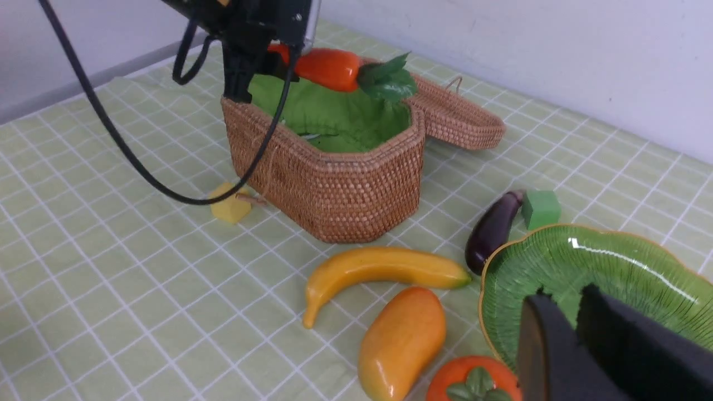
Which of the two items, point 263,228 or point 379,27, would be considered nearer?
point 263,228

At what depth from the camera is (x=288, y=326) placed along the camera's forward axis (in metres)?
0.528

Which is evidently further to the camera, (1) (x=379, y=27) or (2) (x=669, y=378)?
(1) (x=379, y=27)

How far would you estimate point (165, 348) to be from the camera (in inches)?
20.16

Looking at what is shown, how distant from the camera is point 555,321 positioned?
0.316 feet

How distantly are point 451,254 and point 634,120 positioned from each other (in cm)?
40.3

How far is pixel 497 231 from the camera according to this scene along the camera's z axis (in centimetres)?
58.2

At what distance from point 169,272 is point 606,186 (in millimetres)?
577

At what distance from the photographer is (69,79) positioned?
0.945 m

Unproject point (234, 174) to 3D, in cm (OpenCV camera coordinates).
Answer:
(-19.0, -5.1, 72.2)

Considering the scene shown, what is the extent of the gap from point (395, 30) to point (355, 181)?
583 millimetres

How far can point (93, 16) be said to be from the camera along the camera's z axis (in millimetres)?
912

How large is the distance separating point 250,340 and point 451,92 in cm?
50.0

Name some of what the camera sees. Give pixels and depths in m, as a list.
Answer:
- plate [613,268]: 0.566 m

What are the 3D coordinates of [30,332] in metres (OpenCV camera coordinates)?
(-0.350, 0.128, 0.526)

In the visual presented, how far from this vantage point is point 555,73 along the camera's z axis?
82.8 cm

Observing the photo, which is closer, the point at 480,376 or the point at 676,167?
the point at 480,376

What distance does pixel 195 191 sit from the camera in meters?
0.695
